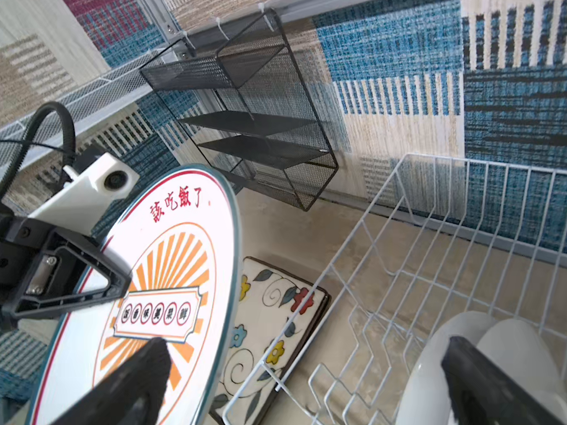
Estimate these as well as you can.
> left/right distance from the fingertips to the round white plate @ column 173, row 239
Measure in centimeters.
left by 10.2 centimeters
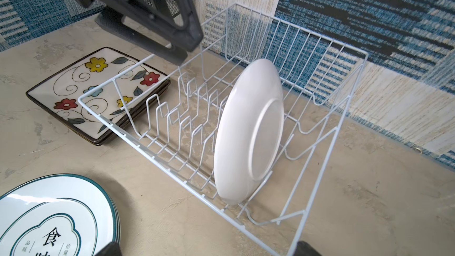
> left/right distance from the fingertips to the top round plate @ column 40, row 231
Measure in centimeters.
left by 25.1 centimeters
